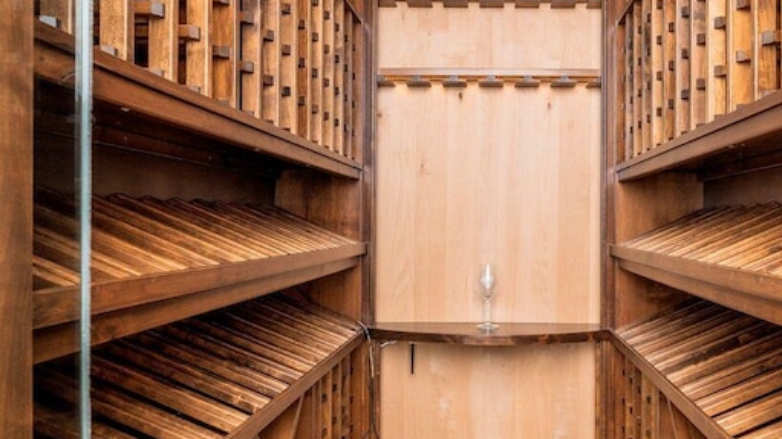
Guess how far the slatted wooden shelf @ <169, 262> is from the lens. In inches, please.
~73.3 in
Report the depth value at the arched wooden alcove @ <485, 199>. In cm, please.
~390.1 cm
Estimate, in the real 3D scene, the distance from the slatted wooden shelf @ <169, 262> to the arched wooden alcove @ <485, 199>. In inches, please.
~83.5 in
